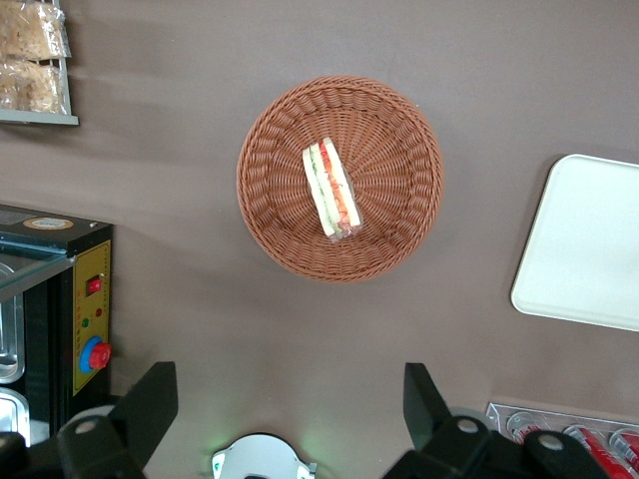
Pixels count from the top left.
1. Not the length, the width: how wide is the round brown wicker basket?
0.292 m
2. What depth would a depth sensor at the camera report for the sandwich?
0.512 m
